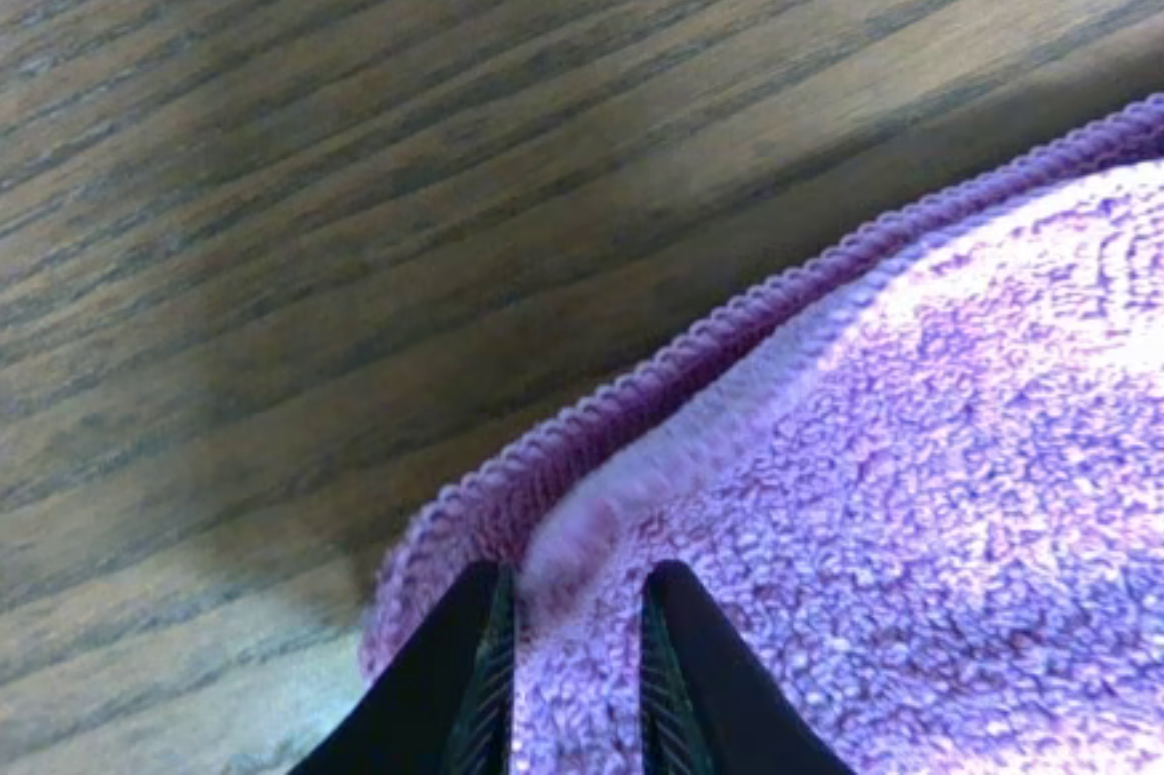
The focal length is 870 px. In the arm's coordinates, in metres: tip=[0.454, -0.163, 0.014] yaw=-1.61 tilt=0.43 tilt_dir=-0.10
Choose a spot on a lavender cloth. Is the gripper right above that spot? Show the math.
Lavender cloth: at (1016, 456)
Where the gripper would land: (558, 573)
Offset right in the picture ≈ 0.058 m
Offset up in the picture ≈ 0.014 m
Picture right, in the arm's axes = (cos(yaw), sin(yaw)) = (cos(-1.61), sin(-1.61)) = (-0.039, -0.999)
Picture up, in the arm's axes = (-sin(yaw), cos(yaw)) = (0.999, -0.039)
Move = offset right × picture right + offset up × picture up = 0.058 × (-0.039, -0.999) + 0.014 × (0.999, -0.039) = (0.012, -0.058) m
Goal = tip + move = (0.454, -0.163) + (0.012, -0.058) = (0.466, -0.221) m
Distance to move = √(0.012² + (-0.058)²) = 0.059 m
Lined up (within 0.02 m)? 0.059 ≥ 0.02, so no
